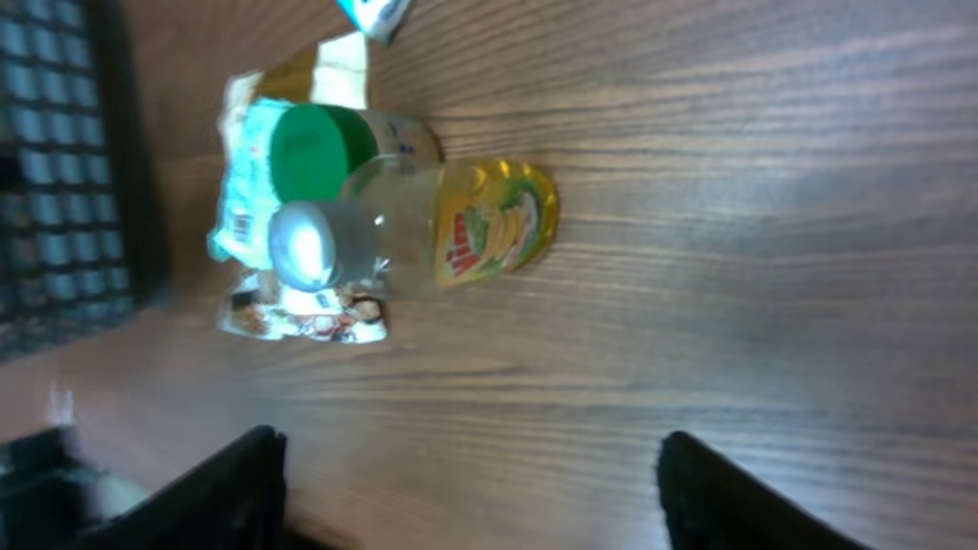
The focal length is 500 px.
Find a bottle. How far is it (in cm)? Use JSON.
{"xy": [433, 226], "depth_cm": 19.4}
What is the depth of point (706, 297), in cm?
24.9
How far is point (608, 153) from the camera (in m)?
0.264
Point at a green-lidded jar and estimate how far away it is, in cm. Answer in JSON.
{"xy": [327, 136], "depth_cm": 25.8}
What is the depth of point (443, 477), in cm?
36.5
